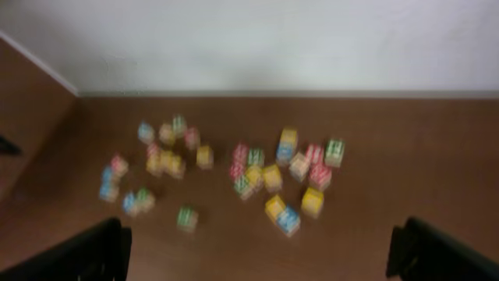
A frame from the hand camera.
If the gripper sweeps from the far left of the camera view to the far right, does it pass the green-faced cube seen at 335,147 after or before passing its current position? after
If this photo were flipped horizontally, would the blue-faced cube seen at 288,218 appear on the left or right side of the gripper? left
Viewed upside down, would the yellow cube seen at 274,205 look lower in the photo than the green-faced cube seen at 335,147? no
